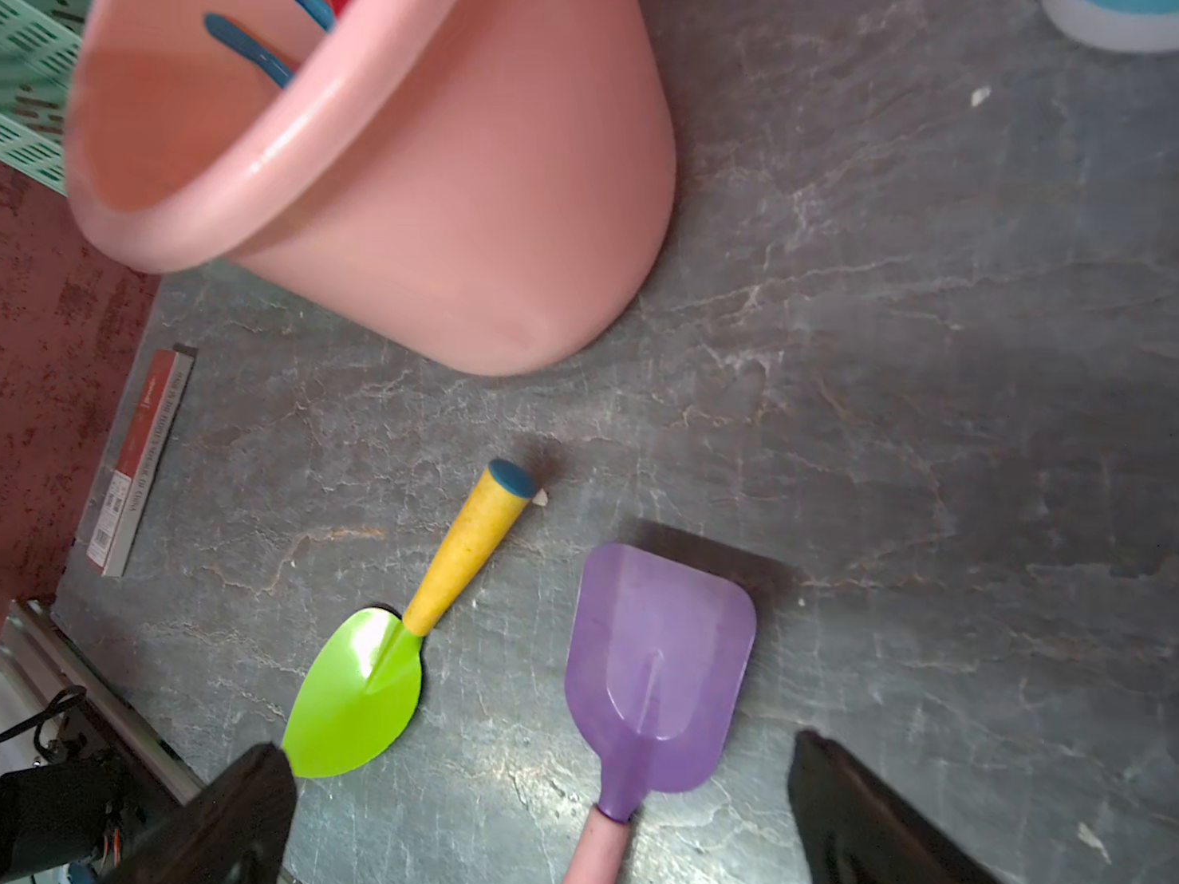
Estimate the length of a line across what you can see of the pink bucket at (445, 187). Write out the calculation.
Real size ≈ 22.6 cm
Edge pixels: (68, 187), (672, 187)
Apparent size = 672 − 68 = 604 px
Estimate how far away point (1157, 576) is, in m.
0.164
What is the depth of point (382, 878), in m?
0.280
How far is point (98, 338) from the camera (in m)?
0.604
